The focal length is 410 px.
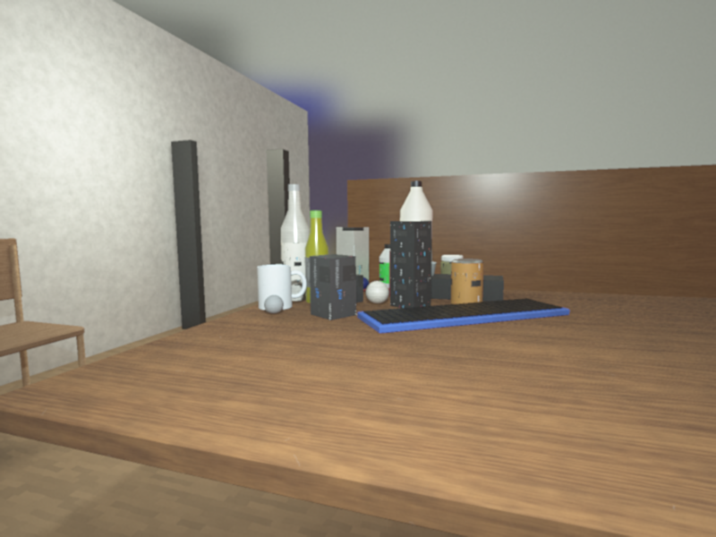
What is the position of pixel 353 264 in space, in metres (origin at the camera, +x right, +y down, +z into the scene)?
(-0.011, -0.009, 0.877)

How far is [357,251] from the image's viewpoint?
4.120 feet

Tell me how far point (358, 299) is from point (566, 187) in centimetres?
88.5

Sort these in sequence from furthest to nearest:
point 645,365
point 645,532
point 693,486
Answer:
1. point 645,365
2. point 693,486
3. point 645,532

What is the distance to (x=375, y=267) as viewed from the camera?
5.446ft

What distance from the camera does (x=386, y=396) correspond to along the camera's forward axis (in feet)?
1.57

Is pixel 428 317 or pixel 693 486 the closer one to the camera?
pixel 693 486

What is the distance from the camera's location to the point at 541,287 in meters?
1.47

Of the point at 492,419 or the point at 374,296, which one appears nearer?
the point at 492,419

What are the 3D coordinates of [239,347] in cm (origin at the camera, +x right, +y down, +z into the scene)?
(-19.4, 12.9, 67.1)

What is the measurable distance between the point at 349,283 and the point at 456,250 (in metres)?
0.79

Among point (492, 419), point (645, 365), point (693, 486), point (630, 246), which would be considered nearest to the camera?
point (693, 486)

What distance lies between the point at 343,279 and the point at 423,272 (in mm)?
208

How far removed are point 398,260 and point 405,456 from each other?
2.082 feet

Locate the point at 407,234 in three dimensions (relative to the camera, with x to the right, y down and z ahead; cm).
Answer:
(11.3, -7.9, 93.5)

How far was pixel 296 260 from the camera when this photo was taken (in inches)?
41.77

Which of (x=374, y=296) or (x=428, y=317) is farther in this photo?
(x=374, y=296)

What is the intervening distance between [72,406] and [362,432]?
330 millimetres

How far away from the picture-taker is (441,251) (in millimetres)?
1570

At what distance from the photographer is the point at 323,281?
859 millimetres

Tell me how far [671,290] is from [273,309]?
4.259 ft

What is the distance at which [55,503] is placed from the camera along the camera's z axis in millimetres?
1348

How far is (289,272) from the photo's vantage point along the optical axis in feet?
3.20
